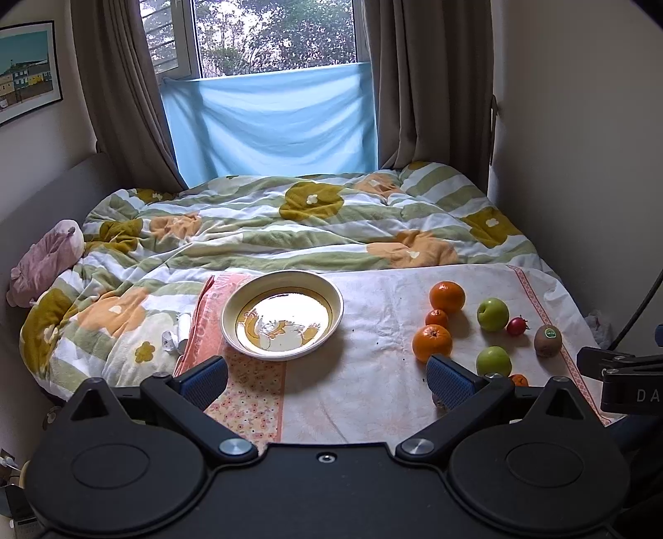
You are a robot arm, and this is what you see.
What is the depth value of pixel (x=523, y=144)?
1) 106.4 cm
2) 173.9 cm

1) 106.4 cm

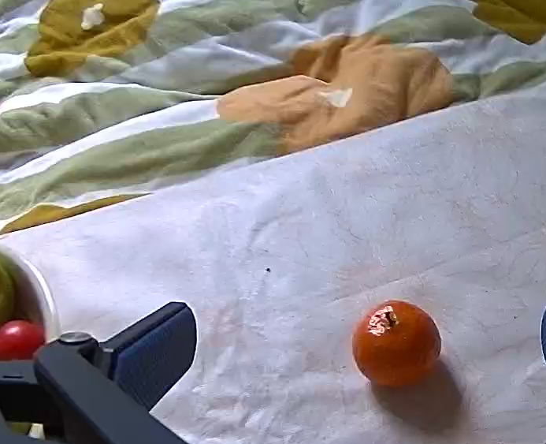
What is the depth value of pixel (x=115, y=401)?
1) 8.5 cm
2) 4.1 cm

1) 8.5 cm

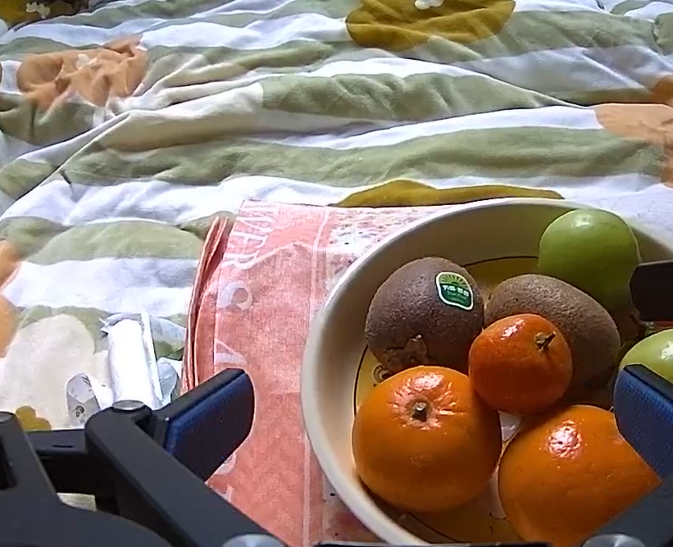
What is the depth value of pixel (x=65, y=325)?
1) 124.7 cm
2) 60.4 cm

2) 60.4 cm

